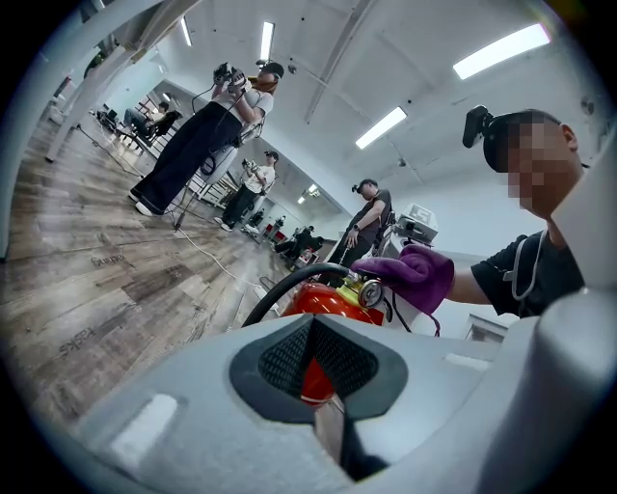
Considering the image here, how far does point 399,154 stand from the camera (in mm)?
2280

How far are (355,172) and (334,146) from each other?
0.941m

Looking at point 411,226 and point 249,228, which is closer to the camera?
point 411,226

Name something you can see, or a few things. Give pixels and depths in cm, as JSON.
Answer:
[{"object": "round gauge", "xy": [370, 294], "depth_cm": 16.3}]

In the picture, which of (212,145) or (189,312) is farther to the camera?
(212,145)

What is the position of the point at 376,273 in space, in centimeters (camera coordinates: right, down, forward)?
(8.9, 4.0, 18.4)

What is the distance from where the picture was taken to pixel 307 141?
3.450 metres

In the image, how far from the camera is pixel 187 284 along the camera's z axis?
0.541 m

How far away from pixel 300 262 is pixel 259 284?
7.133ft

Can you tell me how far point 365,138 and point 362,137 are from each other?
6.2cm

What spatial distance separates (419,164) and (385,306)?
3.315m

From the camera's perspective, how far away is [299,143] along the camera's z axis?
3412 millimetres

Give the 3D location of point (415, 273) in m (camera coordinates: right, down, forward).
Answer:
(0.149, 0.042, 0.179)

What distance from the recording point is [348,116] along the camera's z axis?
2484 millimetres

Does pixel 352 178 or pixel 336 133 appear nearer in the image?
pixel 336 133

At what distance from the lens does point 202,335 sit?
38.3 cm

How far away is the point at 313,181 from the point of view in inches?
142.83

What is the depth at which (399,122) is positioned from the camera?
63.81 inches
